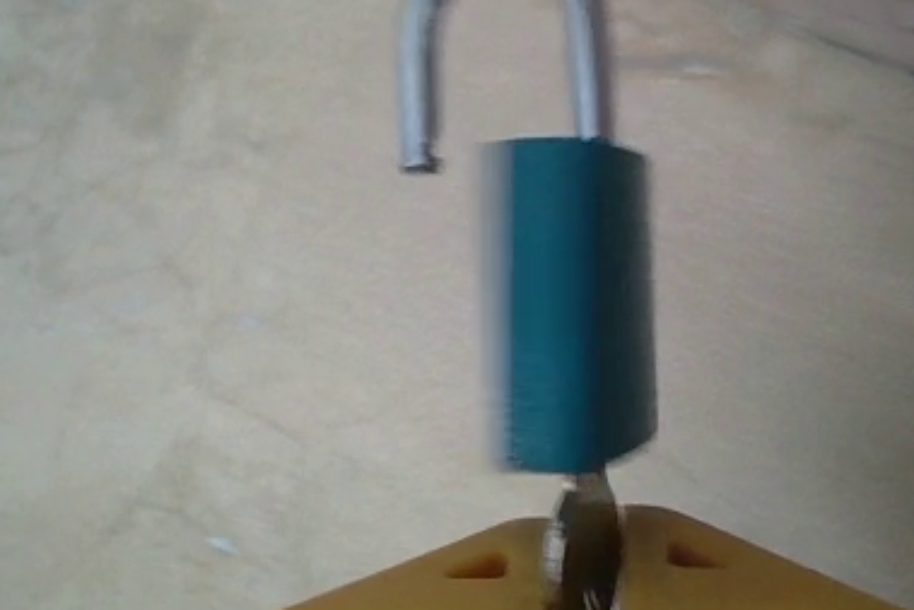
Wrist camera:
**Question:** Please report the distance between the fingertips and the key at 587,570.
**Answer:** 1.4 centimeters

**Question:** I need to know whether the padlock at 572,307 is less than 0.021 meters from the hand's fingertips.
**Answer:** No

